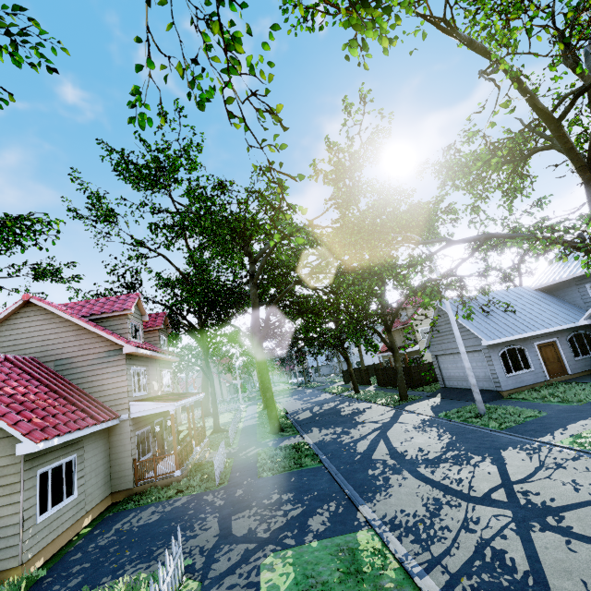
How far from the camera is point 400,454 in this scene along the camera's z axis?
38.7 feet

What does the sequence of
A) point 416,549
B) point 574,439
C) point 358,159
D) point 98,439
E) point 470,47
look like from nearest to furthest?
1. point 416,549
2. point 470,47
3. point 574,439
4. point 98,439
5. point 358,159

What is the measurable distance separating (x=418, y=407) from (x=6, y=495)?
19.8 m

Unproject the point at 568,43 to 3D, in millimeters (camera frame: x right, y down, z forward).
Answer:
(7683, -7085, 8320)

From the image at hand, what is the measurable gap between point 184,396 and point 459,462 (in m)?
13.7

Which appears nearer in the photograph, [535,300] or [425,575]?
[425,575]

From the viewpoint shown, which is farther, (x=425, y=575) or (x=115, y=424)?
(x=115, y=424)

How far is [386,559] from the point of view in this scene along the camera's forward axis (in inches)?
241

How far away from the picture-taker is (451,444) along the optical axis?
11797 mm

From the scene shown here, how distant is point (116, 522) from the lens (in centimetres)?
1018

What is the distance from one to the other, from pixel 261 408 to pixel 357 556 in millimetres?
31995

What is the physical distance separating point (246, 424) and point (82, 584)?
20362mm

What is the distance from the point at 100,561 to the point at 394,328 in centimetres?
3526

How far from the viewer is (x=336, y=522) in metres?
7.80

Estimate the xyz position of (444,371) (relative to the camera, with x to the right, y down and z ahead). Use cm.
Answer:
(1125, 575, 2230)

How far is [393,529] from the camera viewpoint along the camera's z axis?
7086 mm

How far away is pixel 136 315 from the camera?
52.7ft

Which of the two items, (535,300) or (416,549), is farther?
(535,300)

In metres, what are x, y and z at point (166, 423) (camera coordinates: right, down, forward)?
(-7.98, 7.92, 18.30)

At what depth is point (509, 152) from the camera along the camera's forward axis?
1070 cm

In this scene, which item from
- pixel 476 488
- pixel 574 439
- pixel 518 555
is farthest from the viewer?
pixel 574 439

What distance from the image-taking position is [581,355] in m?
18.4

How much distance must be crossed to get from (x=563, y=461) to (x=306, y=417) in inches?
713
